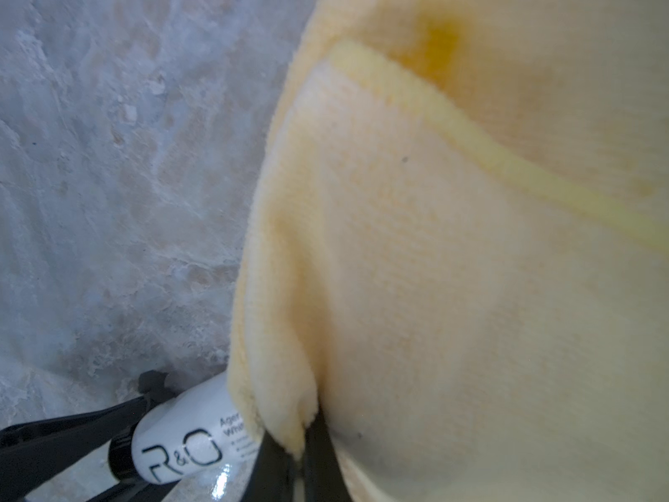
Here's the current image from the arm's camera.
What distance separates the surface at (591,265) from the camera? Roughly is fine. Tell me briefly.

Looks like 8cm.

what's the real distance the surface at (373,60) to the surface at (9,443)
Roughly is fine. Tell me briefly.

Approximately 17cm.

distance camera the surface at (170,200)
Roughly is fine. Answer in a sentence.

The surface at (170,200) sits about 11cm away.

